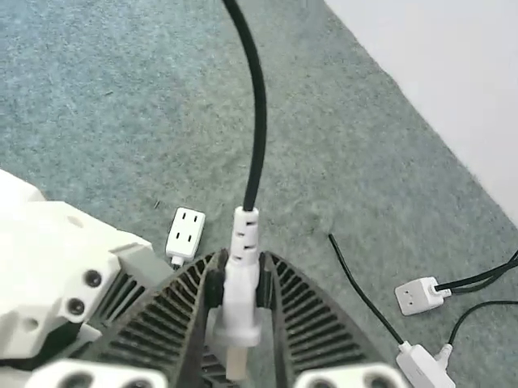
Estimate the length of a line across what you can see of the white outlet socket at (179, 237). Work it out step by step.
True size ≈ 3.0 cm
Opposite edges: (169, 234), (198, 243)
Apparent size = √((198 - 169)² + (243 - 234)²) = 30 px
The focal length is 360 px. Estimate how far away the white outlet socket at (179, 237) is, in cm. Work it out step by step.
Depth = focal length × true size / apparent size = 360 × 3.0 / 30 = 36.0 cm
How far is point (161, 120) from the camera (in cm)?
44.1
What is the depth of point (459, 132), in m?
0.509
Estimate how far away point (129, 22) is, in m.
0.502
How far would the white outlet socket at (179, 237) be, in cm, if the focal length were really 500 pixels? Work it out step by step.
Depth = focal length × true size / apparent size = 500 × 3.0 / 30 = 50.0 cm
